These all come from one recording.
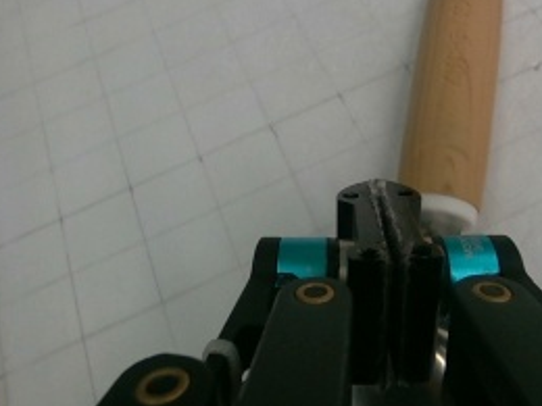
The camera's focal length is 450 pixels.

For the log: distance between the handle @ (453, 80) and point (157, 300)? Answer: The distance is about 101 millimetres.
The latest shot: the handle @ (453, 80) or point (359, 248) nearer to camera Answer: Closer: point (359, 248)
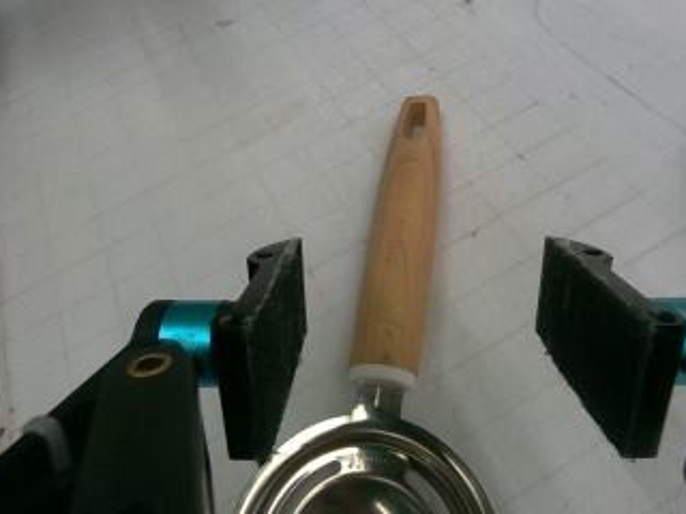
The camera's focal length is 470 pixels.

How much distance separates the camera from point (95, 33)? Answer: The depth is 297 millimetres.
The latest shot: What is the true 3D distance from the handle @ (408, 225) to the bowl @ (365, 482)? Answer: Just about 80 millimetres.
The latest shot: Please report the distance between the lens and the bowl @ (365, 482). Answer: I'd say 113 millimetres.
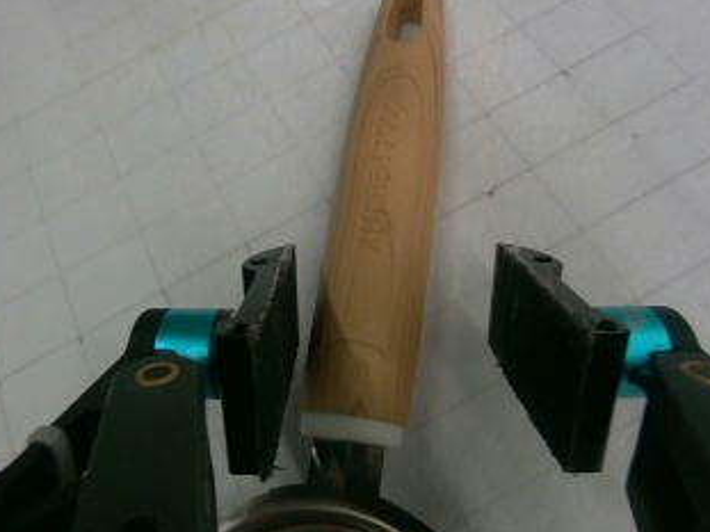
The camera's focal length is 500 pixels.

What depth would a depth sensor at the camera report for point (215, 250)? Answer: Roughly 127 millimetres from the viewpoint.
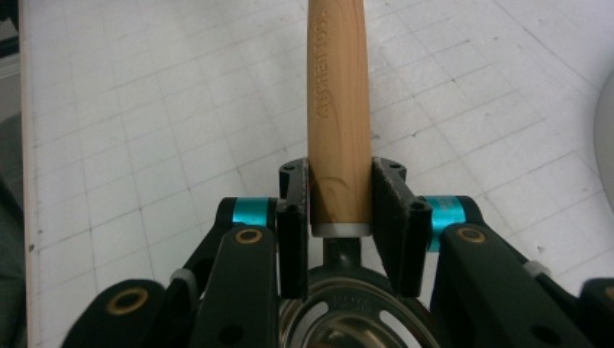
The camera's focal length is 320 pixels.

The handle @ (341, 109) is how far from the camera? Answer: The handle @ (341, 109) sits about 89 millimetres away.
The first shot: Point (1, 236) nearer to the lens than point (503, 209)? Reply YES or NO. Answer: NO
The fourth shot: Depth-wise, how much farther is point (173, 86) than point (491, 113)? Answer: Estimated 23 millimetres.
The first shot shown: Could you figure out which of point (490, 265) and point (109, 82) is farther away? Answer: It would be point (109, 82).
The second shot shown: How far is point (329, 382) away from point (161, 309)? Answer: The distance is about 83 millimetres.
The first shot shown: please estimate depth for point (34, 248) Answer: The depth is 148 millimetres.
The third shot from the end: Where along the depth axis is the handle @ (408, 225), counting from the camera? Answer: Approximately 155 millimetres.
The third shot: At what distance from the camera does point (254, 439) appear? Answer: Approximately 69 millimetres.
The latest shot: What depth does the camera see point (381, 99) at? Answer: About 160 millimetres.
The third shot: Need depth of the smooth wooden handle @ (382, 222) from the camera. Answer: Estimated at 104 millimetres.
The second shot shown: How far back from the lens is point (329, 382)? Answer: Close to 153 millimetres.
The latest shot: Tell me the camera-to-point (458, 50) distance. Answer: Close to 171 millimetres.
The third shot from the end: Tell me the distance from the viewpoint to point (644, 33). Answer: Close to 198 millimetres.
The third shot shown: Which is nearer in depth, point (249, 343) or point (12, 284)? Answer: It looks like point (249, 343) is nearer.
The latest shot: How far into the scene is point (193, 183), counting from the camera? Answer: Looks like 147 millimetres.
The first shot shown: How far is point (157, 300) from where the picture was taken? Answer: Maybe 131 millimetres.
